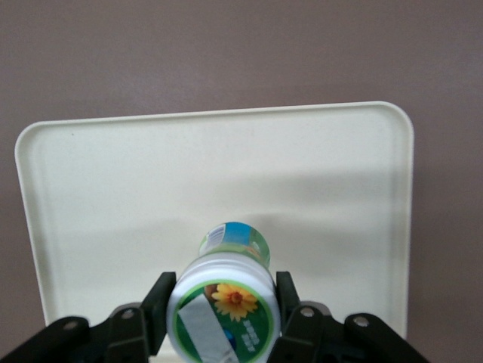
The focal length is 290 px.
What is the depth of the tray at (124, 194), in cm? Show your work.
Real size ≈ 38.9 cm
Edges: (25, 206), (409, 219)
Size in pixels = sqrt((409 - 25)^2 + (219 - 206)^2) = 384 px
Distance = focal length * real size / size in pixels = 290 * 38.9 / 384 = 29.4 cm
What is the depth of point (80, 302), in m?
0.32
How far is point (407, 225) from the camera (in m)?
0.29
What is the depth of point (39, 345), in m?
0.09
